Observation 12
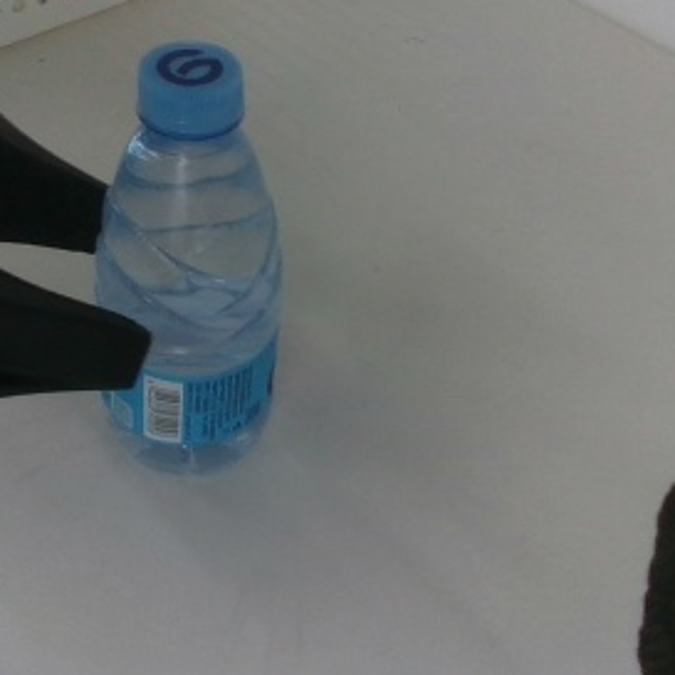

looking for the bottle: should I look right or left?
Left

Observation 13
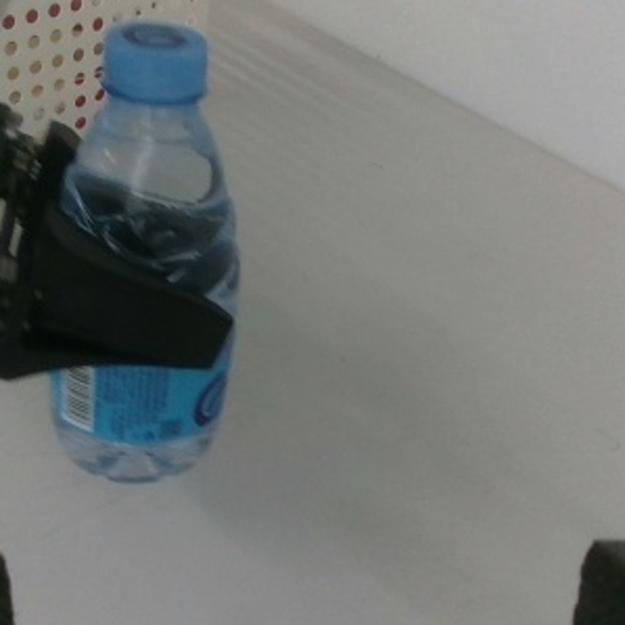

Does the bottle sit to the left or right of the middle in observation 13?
Left

